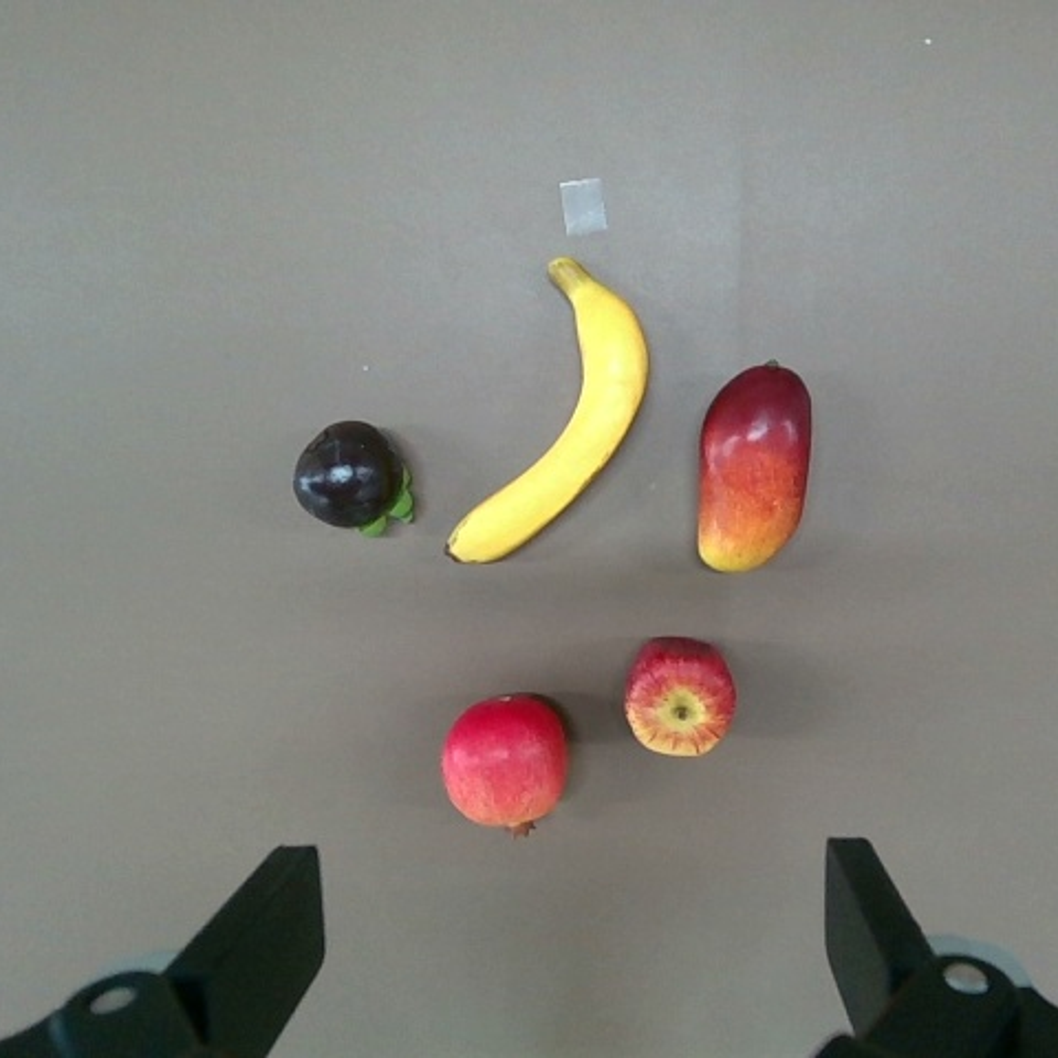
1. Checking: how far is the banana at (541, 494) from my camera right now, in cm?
49.6
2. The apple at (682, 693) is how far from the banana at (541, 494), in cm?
14.1
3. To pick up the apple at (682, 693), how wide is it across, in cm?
6.4
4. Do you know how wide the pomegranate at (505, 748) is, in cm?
7.4
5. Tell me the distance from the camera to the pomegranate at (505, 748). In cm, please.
50.2
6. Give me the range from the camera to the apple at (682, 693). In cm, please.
49.4
